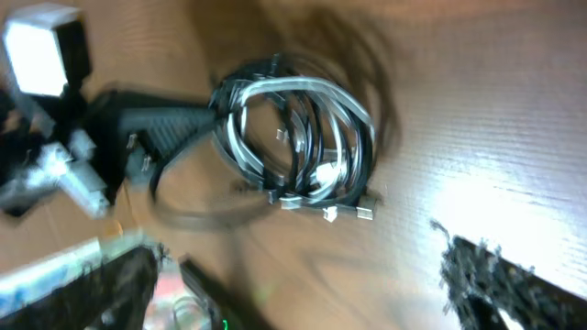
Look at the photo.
> Check whether the distance from the camera to the spot at x=315, y=175 is below 57 cm.
yes
> the camera and the spot at x=63, y=255 more than 40 cm apart?
yes
> Say the depth of the spot at x=101, y=67. Round it.
approx. 69 cm
> If you measured from the camera, how much farther would the spot at x=415, y=65 be than the spot at x=567, y=23? Round it.
approx. 5 cm
> How long would a straight line from the spot at x=539, y=28 to the spot at x=75, y=85 be? Round it.
approx. 27 cm
